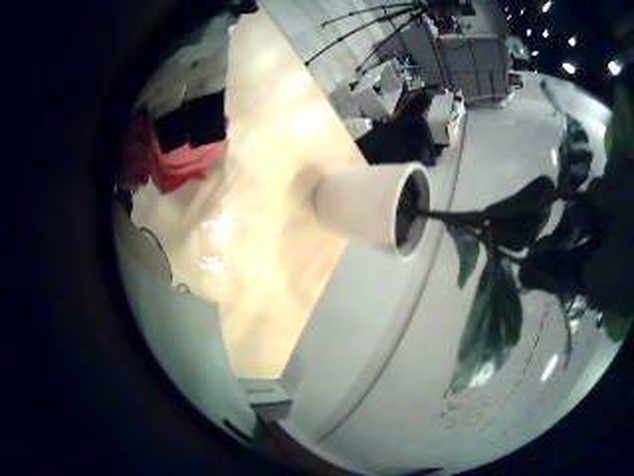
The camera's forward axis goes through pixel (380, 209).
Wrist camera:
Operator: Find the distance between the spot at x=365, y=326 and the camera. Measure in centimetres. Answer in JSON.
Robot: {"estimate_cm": 65.0}
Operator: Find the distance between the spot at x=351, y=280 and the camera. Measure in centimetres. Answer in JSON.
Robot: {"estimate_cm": 81.8}
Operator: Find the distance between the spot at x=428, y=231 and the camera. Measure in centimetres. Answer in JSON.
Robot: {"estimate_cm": 80.9}
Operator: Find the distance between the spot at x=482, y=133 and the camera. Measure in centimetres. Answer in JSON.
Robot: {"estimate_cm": 105.4}
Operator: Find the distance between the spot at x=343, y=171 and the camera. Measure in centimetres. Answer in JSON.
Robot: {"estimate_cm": 31.2}
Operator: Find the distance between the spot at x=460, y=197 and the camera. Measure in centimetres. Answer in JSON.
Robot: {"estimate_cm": 84.5}
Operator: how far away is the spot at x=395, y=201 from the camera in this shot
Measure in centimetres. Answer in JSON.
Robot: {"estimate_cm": 20.8}
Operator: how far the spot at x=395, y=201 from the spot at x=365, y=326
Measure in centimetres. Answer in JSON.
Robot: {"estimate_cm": 76.8}
